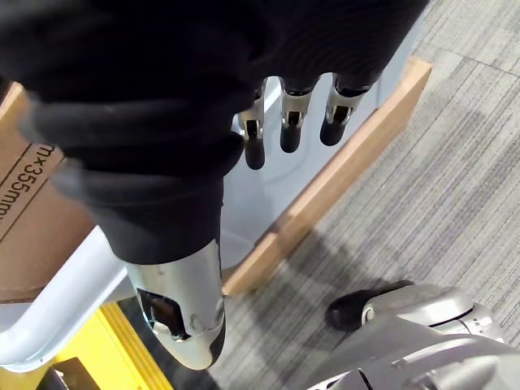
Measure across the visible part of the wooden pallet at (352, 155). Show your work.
Real size ≈ 54.3 cm
Edge pixels: (231, 295), (431, 66)
Size in the image = √((431 - 231)² + (295 - 66)²) = 304 px
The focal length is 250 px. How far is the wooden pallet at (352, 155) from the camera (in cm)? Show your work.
Distance = focal length × real size / size in the image = 250 × 54.3 / 304 = 44.7 cm
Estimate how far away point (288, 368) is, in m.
0.565
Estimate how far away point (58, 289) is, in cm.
14.2
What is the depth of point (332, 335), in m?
0.546
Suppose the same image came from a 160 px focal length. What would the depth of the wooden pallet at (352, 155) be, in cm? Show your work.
Distance = focal length × real size / size in the image = 160 × 54.3 / 304 = 28.6 cm
